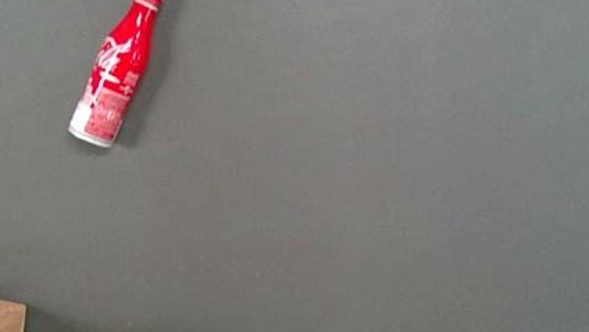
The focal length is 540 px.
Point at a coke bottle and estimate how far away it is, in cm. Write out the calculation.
Pixel: (122, 57)
Endpoints: (99, 54), (142, 73)
Apparent span = √((142 − 99)² + (73 − 54)²) = 47 px
True span ≈ 5.0 cm
Depth = focal length × true span / apparent span = 540 × 5.0 / 47 = 57.4 cm
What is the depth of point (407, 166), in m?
0.67
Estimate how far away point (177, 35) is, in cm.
63.3
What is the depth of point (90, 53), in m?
0.63
